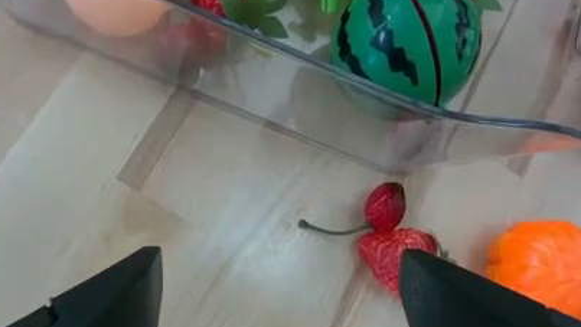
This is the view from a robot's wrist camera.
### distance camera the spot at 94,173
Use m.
0.197 metres

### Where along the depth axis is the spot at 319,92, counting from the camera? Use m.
0.235 metres

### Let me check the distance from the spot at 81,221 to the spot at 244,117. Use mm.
88 millimetres

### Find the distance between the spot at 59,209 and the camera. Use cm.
19.0 centimetres

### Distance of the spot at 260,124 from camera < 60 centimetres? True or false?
true

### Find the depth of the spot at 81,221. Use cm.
19.2 centimetres

